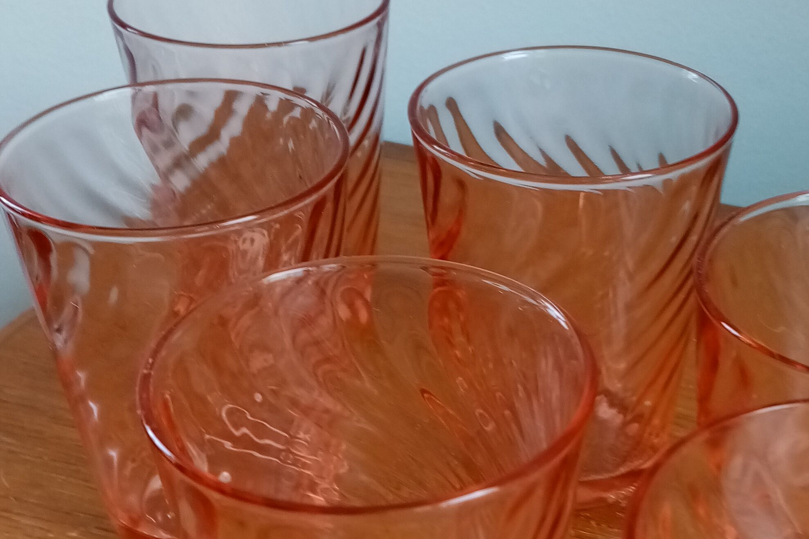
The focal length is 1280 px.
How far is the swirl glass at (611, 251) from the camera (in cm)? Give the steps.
Opposite edges: (581, 45), (581, 498)
True size ≈ 11.6 cm
Size in pixels = 498 - 45 = 453 px
Distance from the camera = focal length * true size / size in pixels = 1280 * 11.6 / 453 = 32.8 cm
